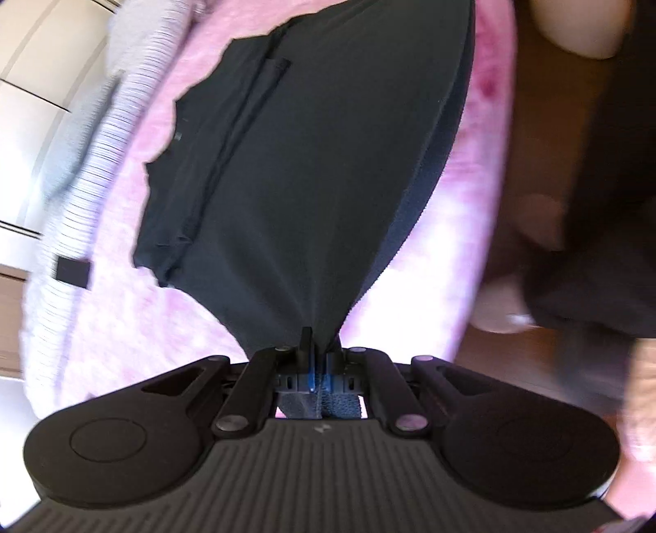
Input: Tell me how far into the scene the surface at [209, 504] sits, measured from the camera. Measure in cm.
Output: Approximately 3.9 cm.
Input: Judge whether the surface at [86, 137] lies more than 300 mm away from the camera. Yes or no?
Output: Yes
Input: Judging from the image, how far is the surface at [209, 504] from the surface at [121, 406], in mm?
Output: Around 39 mm, point to point.
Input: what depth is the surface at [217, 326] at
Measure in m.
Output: Roughly 0.342 m.
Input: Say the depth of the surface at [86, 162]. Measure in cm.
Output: It's 66.0 cm away.
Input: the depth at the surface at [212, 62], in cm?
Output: The surface at [212, 62] sits about 52.2 cm away.
